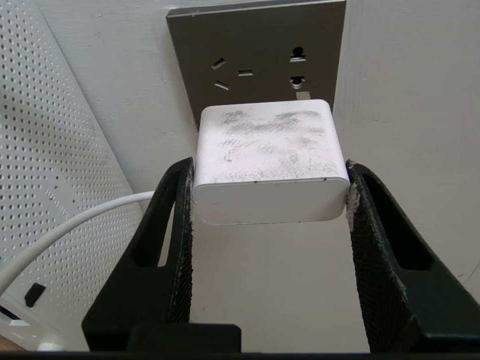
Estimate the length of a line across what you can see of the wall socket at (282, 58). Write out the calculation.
Physical span ≈ 7.9 cm
Opposite edges: (180, 68), (339, 54)
Span in the image = sqrt((339 - 180)^2 + (68 - 54)^2) = 160 px
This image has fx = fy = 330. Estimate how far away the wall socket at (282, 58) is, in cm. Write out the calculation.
Distance from the camera = focal length * physical span / span in the image = 330 * 7.9 / 160 = 16.3 cm
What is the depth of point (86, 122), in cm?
19.6
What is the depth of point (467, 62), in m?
0.163
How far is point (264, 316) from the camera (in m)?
0.486
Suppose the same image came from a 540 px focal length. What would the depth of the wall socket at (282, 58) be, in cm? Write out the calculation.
Distance from the camera = focal length * physical span / span in the image = 540 * 7.9 / 160 = 26.7 cm
